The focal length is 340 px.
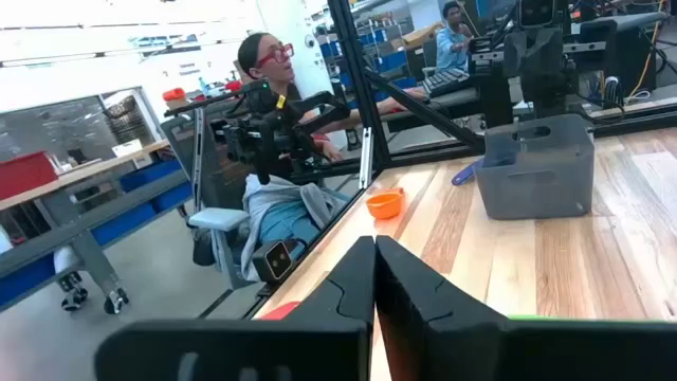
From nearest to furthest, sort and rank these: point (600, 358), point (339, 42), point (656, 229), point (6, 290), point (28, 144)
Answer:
1. point (600, 358)
2. point (656, 229)
3. point (339, 42)
4. point (6, 290)
5. point (28, 144)

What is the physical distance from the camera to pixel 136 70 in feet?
12.43

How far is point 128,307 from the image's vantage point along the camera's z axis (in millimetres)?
2126

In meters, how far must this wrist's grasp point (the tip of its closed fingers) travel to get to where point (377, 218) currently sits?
0.49

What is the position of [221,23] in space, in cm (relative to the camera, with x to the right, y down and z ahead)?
(-149.7, -204.6, 419.8)

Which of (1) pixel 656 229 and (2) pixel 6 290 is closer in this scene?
(1) pixel 656 229

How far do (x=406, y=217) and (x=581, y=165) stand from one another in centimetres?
25.3

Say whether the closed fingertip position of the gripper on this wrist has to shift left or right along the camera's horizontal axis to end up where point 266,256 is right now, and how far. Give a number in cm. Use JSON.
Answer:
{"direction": "left", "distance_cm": 11.7}

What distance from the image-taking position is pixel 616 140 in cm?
59.4

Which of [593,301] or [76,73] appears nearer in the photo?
[593,301]

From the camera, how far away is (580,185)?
0.41 m

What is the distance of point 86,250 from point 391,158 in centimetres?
232.5

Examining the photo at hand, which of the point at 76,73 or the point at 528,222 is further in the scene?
the point at 76,73

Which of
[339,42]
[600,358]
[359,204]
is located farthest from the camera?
[339,42]

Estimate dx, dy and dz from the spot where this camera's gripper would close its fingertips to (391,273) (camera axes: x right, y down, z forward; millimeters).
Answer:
(1, 1, -29)

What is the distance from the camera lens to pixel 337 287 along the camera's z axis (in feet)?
0.23

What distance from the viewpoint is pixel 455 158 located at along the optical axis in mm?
758

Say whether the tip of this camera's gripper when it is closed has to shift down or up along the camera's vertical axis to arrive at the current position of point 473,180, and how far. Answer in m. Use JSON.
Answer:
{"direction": "up", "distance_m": 0.036}

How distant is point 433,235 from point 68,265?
8.340 ft

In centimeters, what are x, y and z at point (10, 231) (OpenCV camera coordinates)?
(-225.3, 28.0, 229.7)

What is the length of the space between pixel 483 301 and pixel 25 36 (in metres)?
4.64

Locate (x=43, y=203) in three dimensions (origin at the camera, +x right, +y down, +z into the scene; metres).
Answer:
(-2.080, 0.096, 2.357)

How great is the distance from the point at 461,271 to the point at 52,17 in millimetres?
4639

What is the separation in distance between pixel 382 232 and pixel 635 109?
551mm

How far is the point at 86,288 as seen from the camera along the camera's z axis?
261.8cm

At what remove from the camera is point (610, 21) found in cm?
44.4

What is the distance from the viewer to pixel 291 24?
12.576ft
